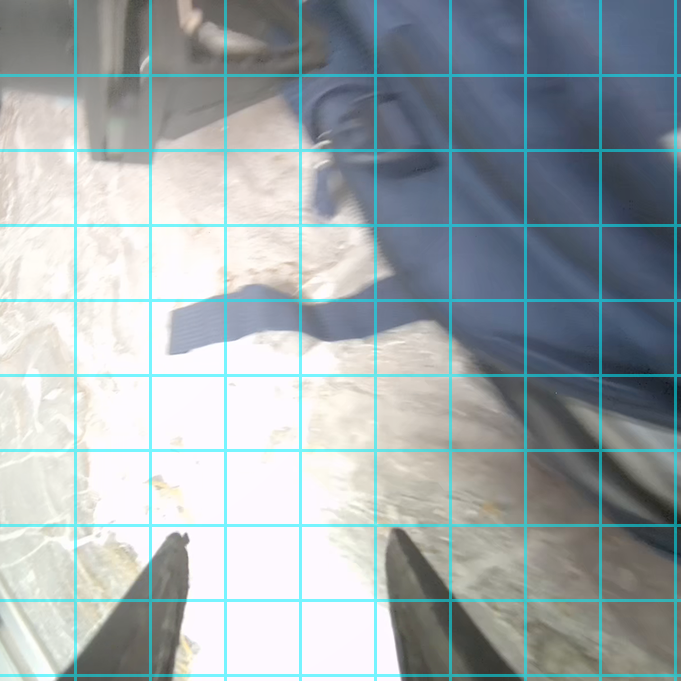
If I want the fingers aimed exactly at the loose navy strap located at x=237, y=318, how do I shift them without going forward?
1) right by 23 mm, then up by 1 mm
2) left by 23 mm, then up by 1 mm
2)
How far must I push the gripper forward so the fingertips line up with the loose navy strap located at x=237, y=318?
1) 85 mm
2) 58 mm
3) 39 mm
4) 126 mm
4)
